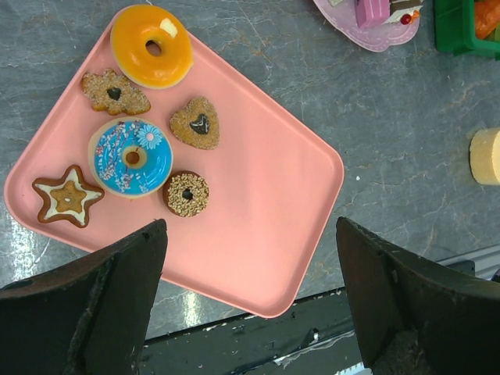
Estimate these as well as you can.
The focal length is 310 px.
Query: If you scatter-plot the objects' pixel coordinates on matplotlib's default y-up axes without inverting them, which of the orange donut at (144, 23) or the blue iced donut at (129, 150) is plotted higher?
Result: the blue iced donut
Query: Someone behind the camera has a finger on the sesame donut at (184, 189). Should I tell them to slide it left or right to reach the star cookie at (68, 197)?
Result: left
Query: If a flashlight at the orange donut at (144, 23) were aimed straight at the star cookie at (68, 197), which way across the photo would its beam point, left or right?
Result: left
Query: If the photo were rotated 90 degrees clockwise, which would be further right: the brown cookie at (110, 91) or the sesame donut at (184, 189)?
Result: the brown cookie
